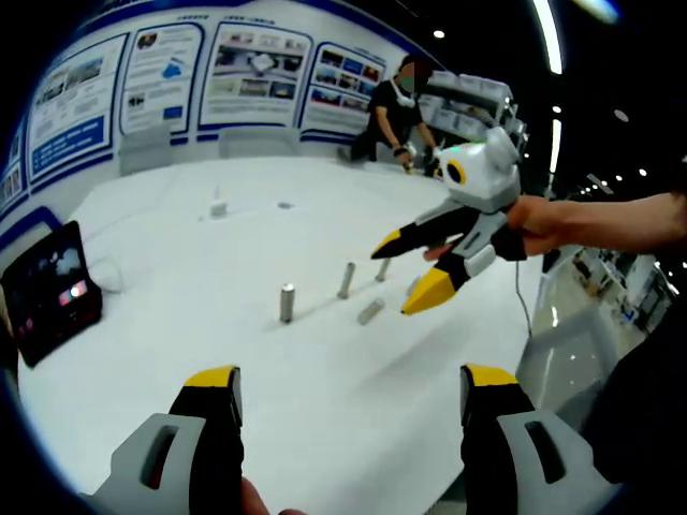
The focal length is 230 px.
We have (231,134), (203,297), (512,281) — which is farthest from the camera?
(231,134)

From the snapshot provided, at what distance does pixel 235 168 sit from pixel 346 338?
76.8 cm

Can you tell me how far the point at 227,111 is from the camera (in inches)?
56.91

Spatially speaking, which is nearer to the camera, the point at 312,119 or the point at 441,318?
the point at 441,318

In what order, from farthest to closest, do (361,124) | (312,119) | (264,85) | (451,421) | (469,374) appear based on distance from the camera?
(361,124) > (312,119) > (264,85) > (451,421) > (469,374)

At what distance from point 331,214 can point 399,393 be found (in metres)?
0.441

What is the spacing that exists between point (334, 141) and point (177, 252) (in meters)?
2.455

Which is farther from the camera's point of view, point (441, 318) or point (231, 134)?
point (231, 134)

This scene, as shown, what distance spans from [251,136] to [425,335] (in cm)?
104.9

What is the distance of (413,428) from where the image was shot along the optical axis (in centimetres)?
18.6

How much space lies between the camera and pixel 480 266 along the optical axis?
0.165m

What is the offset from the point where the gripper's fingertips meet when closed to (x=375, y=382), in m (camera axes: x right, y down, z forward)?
(0.028, 0.075, 0.113)

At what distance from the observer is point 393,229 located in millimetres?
567

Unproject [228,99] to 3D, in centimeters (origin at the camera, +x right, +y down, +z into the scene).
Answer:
(-101.8, -140.1, 137.5)

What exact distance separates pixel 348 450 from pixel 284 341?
0.141m

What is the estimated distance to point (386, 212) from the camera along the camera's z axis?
2.133 feet

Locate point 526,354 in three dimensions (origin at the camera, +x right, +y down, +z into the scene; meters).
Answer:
(0.343, 0.175, 0.308)

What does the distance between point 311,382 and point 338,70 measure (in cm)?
263.4

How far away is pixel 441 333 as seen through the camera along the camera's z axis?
0.310 metres

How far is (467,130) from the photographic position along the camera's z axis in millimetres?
1955

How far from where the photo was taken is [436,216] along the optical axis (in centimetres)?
24.4

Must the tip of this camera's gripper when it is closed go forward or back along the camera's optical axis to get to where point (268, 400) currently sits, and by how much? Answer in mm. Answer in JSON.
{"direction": "forward", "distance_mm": 69}

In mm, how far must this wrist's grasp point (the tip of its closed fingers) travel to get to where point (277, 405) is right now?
127

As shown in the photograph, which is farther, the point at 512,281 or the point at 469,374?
the point at 512,281

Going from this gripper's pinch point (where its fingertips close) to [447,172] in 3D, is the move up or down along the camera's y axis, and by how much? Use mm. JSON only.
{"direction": "up", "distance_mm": 153}

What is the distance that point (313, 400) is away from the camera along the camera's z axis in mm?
197

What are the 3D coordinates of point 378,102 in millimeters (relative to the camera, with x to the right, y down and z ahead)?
(205, -1053, 1217)
